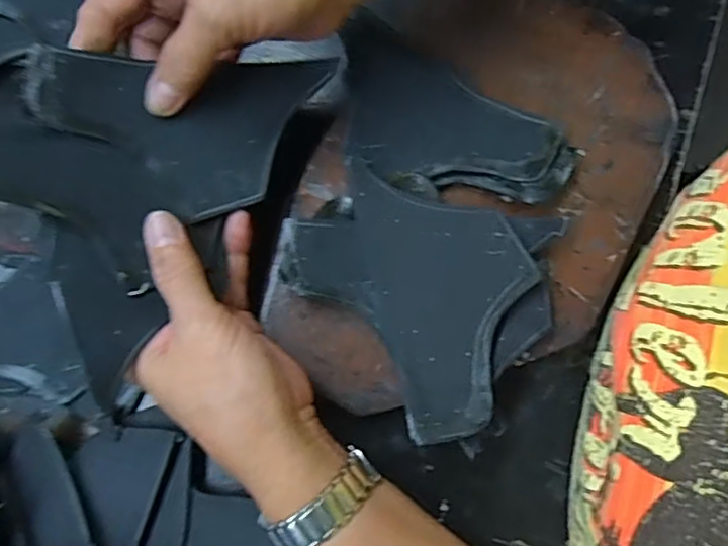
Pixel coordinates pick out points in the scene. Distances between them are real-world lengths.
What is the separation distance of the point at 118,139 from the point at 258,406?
0.465ft

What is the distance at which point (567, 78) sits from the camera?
345 mm

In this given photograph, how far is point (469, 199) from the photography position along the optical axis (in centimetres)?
33.5

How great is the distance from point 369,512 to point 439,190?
0.171 metres

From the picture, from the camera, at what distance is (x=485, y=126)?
330 millimetres

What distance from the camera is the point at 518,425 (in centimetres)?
33.2

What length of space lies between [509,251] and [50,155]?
0.221 metres

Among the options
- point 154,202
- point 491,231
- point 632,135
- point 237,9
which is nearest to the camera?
point 237,9

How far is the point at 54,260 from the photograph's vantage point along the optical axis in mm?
253

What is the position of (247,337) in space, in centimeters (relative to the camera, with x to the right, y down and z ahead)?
(-5.0, 2.8, 25.4)

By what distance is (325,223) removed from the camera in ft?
1.024

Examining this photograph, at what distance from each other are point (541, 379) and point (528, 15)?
212 mm

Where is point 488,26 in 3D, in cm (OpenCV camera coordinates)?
(7.3, -14.4, 35.3)

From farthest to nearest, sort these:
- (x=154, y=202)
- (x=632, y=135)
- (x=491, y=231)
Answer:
1. (x=632, y=135)
2. (x=491, y=231)
3. (x=154, y=202)

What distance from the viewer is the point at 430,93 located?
337 millimetres

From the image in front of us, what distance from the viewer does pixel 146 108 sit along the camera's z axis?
28.2cm

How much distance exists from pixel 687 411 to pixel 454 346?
107 millimetres

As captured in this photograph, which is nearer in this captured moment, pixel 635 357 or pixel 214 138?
pixel 635 357

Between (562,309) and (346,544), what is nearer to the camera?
(346,544)

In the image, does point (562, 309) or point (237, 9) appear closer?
point (237, 9)

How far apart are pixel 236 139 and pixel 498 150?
14.0cm

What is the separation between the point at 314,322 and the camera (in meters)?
0.317

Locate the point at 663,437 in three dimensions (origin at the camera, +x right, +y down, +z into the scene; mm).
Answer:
(110, 61, 223)
